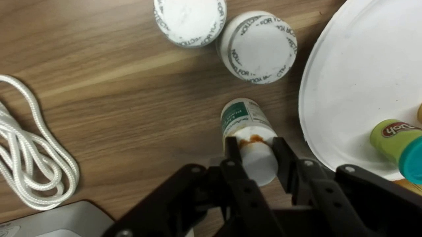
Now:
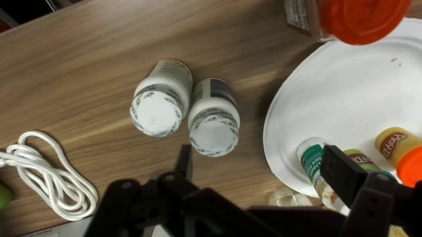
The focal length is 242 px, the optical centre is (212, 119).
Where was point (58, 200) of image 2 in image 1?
[25, 178]
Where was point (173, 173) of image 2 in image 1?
on the gripper
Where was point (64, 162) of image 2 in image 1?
[40, 124]
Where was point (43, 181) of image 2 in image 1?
[7, 150]
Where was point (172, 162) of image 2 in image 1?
[180, 129]
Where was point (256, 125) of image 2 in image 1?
[286, 84]
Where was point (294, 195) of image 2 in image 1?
hidden
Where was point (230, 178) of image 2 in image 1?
hidden
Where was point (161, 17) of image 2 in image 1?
out of view
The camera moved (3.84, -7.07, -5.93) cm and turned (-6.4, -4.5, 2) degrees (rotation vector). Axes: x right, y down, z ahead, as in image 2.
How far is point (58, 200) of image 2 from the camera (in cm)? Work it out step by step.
In image 1: (25, 178)
Lens distortion: small
Without the rotation = (25, 178) rotated by (6.4, 4.5, -2) degrees = (59, 153)
Shift in y = 153 - 200 = -47 px
Pixels from centre = 153 - 119 = 34 px
Depth = (focal length · move down - pixels from centre · move ahead) / shift = (242 · (-7.07) - 34 · (-5.93)) / (-47) = (-1710.94 - (-201.62)) / (-47) = -1509.32 / (-47) = 32.1 cm
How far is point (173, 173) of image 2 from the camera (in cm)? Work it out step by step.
In image 1: it moves with the camera, so can't triangulate
Depth ≈ 11.8 cm
